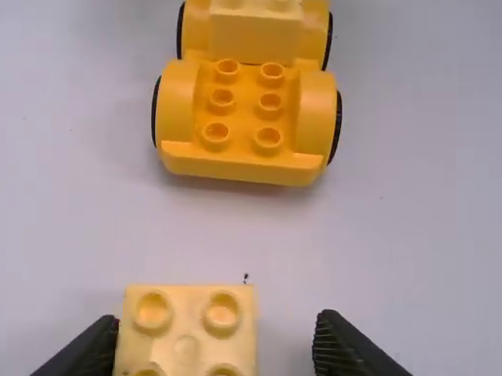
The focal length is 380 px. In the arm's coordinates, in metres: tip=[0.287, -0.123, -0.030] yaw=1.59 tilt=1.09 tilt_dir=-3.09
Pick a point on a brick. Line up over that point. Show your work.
Brick: at (185, 359)
Spot straight below the gripper: (218, 335)
Gap right in the picture ≈ -0.007 m
Gap up in the picture ≈ -0.008 m
Picture right, in the arm's axes = (cos(yaw), sin(yaw)) = (cos(1.59), sin(1.59)) = (-0.019, 1.000)
Picture up, in the arm's axes = (-sin(yaw), cos(yaw)) = (-1.000, -0.019)
Move = gap right × picture right + gap up × picture up = -0.007 × (-0.019, 1.000) + (-0.008) × (-1.000, -0.019) = (0.008, -0.007) m
New position = tip + move = (0.287, -0.123) + (0.008, -0.007) = (0.295, -0.130) m
Distance to move = √(0.008² + (-0.007)²) = 0.011 m
Lined up before moving (within 0.02 m)? 0.011 < 0.02, so yes
